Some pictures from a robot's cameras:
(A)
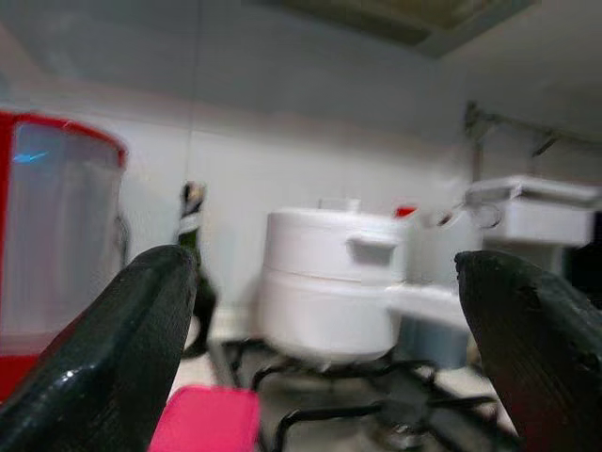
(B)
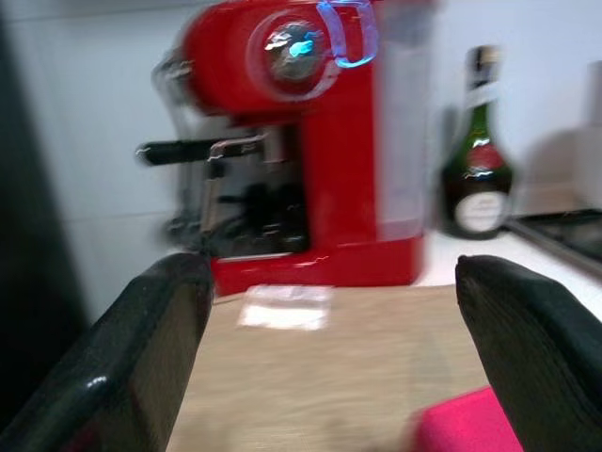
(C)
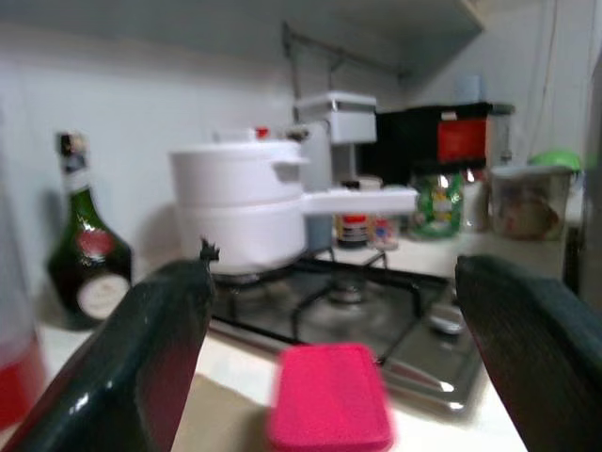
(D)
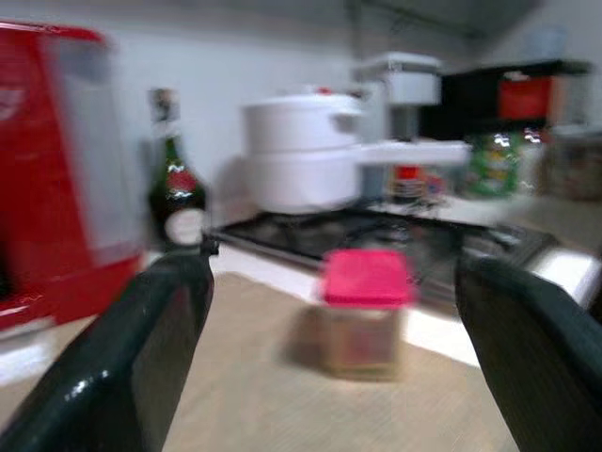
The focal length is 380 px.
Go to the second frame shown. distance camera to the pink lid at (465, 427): 5.5 inches
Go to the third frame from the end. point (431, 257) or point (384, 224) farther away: Point (431, 257)
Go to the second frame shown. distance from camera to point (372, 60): 13.0 inches
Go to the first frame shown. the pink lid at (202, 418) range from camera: 9.5 inches
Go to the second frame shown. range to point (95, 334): 2.5 inches
